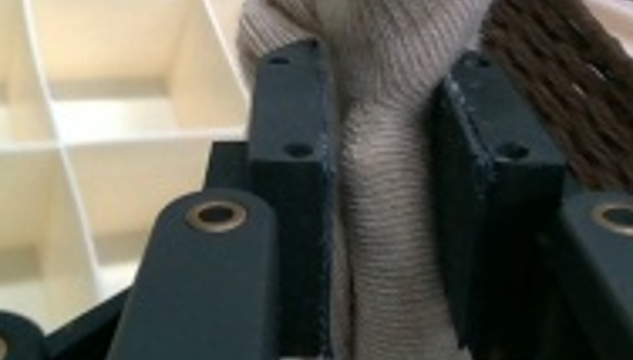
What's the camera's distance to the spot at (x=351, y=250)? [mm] 95 millimetres.
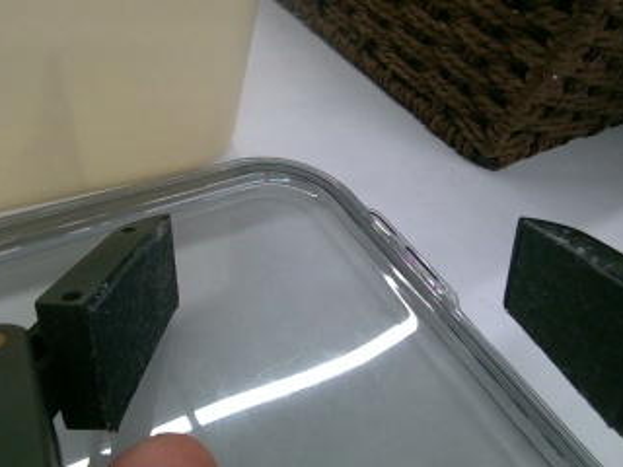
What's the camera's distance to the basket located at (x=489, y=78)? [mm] 161 millimetres.
